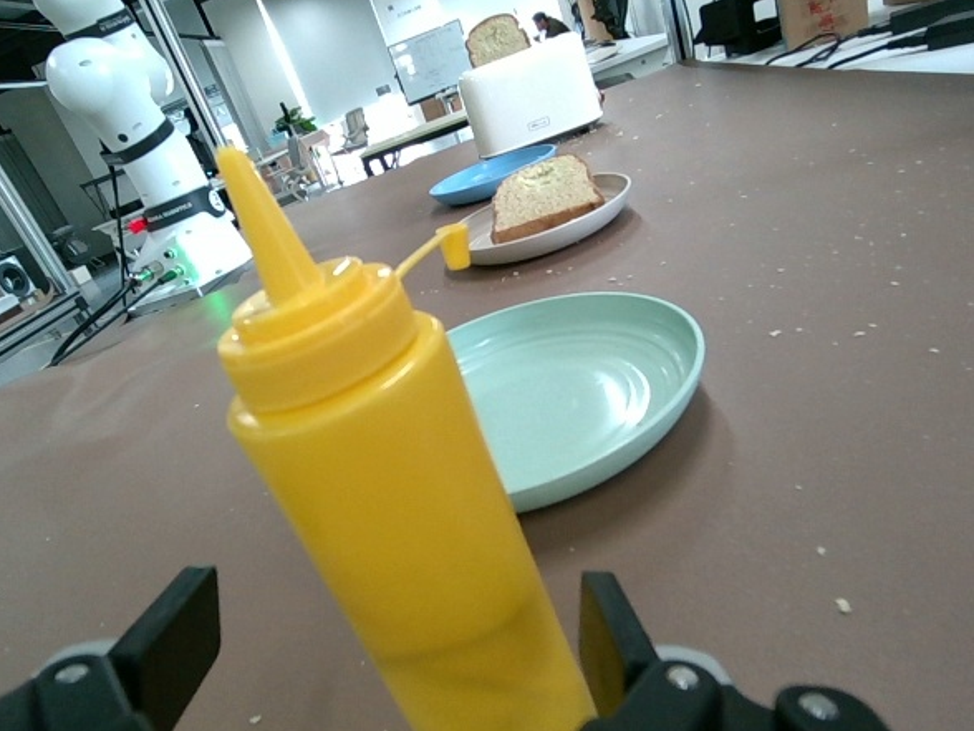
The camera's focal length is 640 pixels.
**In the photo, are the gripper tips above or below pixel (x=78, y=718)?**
above

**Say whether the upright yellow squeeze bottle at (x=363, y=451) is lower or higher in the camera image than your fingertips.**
higher

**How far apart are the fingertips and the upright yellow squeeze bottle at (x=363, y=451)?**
2.7 inches

